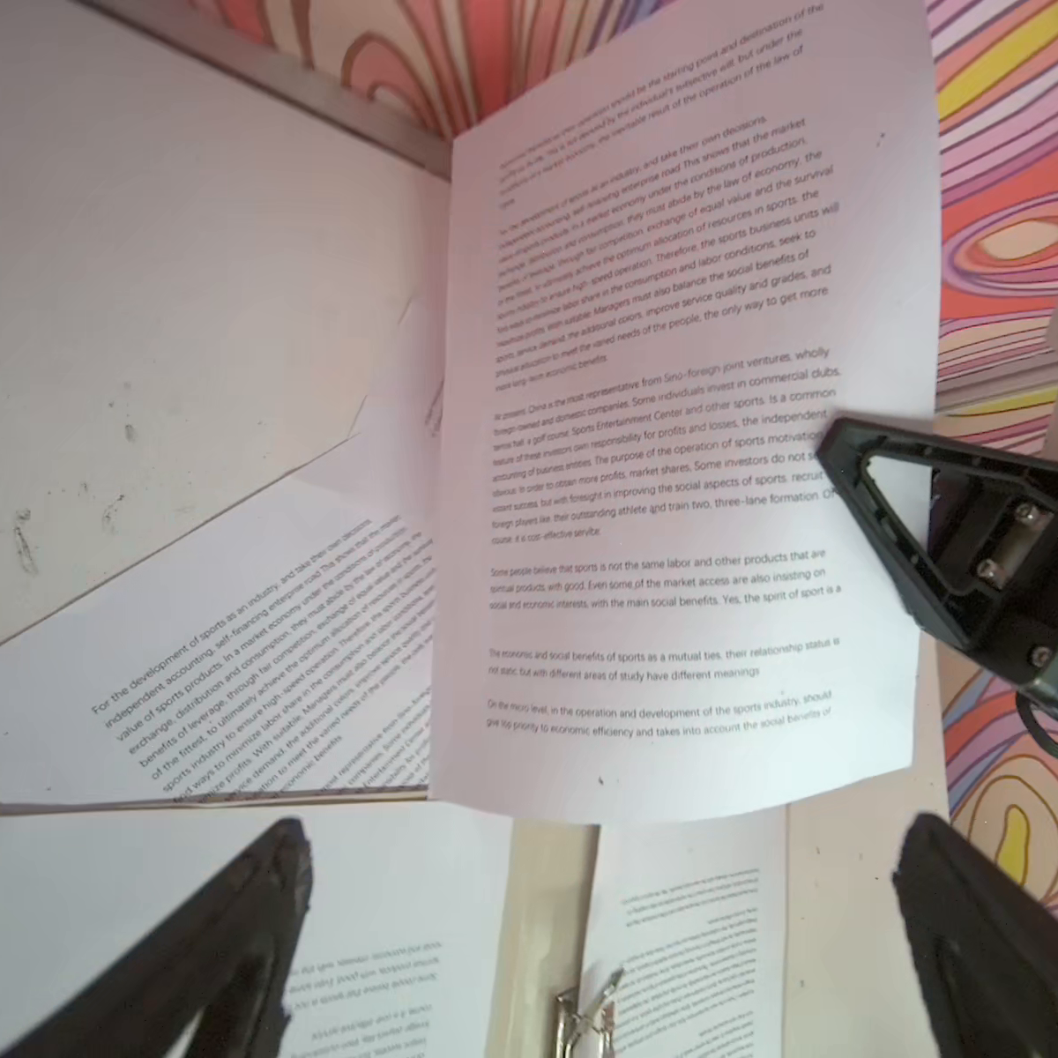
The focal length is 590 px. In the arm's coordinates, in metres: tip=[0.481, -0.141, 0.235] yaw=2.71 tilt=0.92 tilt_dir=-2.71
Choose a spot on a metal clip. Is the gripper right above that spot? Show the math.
Metal clip: pixel (579, 1023)
Where the gripper would land: (263, 723)
Gap right in the picture ~ 0.174 m
Gap up in the picture ~ -0.171 m
Picture right, in the arm's axes = (cos(yaw), sin(yaw)) = (cos(2.71), sin(2.71)) = (-0.908, 0.418)
Picture up, in the arm's axes = (-sin(yaw), cos(yaw)) = (-0.418, -0.908)
Move = gap right * picture right + gap up * picture up = 0.174 * (-0.908, 0.418) + (-0.171) * (-0.418, -0.908) = (-0.087, 0.228) m
Target = tip + move = (0.481, -0.141) + (-0.087, 0.228) = (0.394, 0.087) m
Length of the move = sqrt((-0.087)**2 + 0.228**2) = 0.244 m
Lined up (within 0.02 m)? 0.244 >= 0.02, so no
